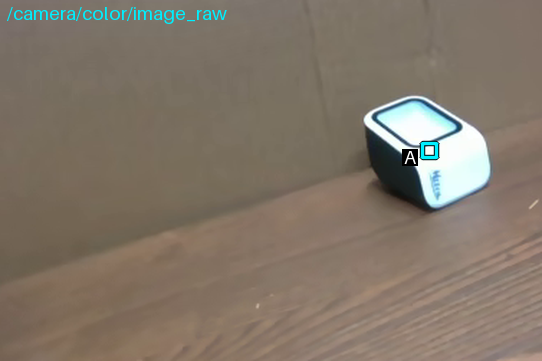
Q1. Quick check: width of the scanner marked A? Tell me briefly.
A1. Close to 114 mm.

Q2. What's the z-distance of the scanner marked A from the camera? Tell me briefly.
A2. Roughly 471 mm from the viewpoint.

